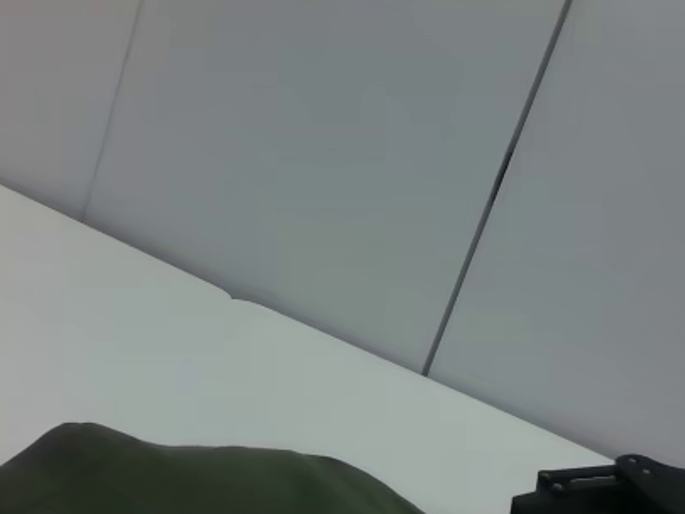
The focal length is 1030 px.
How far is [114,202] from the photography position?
3.327 feet

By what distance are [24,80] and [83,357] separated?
47.9 cm

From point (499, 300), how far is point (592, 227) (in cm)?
9.6

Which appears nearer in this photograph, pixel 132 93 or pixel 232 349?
pixel 232 349

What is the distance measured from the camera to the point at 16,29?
3.396ft

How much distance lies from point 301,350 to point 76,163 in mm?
339

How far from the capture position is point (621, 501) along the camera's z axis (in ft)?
1.649

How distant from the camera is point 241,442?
0.608m

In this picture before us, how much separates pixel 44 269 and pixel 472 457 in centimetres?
36.8

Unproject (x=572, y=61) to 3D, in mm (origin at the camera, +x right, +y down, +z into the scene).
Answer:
(181, -154, 851)

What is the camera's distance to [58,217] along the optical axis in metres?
1.009

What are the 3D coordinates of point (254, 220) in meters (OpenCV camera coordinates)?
(-0.082, -0.034, 0.961)

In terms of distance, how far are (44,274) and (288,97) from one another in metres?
0.278

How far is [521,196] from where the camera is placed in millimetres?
873

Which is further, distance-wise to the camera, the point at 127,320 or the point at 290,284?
the point at 290,284

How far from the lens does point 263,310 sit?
932mm

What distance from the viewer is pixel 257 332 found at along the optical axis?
2.806 ft

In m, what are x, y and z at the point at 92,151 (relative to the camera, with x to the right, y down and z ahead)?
(-0.248, -0.105, 1.018)

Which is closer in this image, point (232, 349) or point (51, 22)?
point (232, 349)

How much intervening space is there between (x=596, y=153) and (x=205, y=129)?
1.159 ft

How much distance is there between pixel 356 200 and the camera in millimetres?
924
